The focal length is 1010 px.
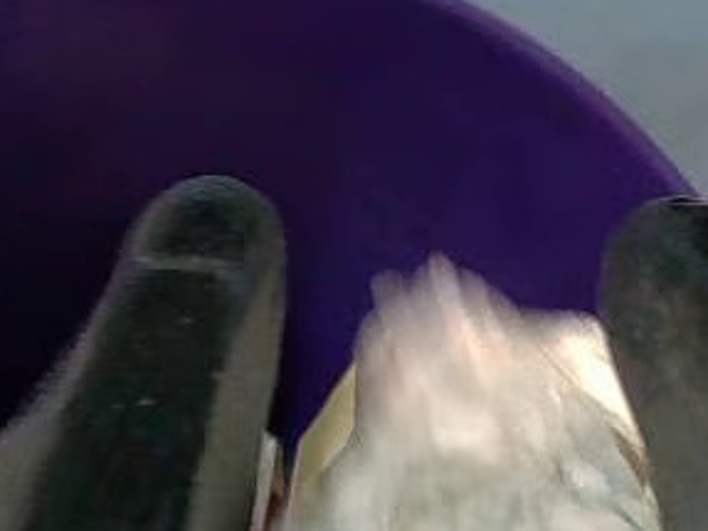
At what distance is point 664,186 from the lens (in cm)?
34.2

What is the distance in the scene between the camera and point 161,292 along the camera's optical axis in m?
0.074

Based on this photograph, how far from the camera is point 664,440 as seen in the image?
8.8cm

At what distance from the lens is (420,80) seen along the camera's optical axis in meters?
0.365

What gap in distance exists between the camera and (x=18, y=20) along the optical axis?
11.81 inches

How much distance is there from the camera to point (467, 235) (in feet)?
1.323

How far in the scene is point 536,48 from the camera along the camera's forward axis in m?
0.344

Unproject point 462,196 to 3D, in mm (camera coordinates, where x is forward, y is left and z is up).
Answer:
(395, -43, 28)

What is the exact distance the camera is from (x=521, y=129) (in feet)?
1.198

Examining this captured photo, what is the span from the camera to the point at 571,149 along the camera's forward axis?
35.8 centimetres
